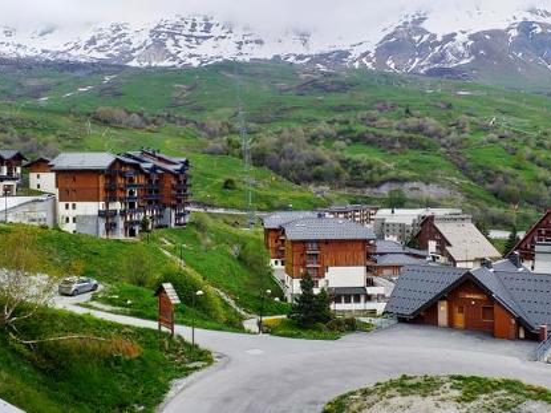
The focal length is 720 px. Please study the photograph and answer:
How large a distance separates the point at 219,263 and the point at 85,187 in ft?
61.2

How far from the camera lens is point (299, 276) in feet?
228

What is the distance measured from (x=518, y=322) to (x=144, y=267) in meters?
27.5

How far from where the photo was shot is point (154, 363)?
95.8ft

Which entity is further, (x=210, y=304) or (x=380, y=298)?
(x=380, y=298)

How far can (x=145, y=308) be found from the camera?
3902 centimetres

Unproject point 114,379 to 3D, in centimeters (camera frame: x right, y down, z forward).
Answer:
(-579, 623, 2595)

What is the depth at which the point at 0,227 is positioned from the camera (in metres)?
53.3

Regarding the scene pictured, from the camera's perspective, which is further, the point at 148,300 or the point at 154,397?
the point at 148,300

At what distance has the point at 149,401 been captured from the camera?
25266 millimetres

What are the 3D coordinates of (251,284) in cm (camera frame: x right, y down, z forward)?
(-240, 790, 7214)

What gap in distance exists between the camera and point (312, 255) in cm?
6900

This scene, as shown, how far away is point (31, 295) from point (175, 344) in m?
8.07

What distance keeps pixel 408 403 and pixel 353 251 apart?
4704 cm

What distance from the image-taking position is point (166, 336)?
3259 centimetres

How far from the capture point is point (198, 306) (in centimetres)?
4550

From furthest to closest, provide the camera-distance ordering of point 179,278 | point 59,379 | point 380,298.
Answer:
point 380,298, point 179,278, point 59,379

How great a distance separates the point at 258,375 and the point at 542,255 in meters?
41.9

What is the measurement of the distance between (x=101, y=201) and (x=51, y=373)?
5776 centimetres

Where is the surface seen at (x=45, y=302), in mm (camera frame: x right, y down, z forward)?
(-8600, 3584, 27005)

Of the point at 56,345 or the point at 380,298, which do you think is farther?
the point at 380,298

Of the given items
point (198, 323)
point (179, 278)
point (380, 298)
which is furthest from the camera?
point (380, 298)

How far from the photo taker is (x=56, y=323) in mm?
27357
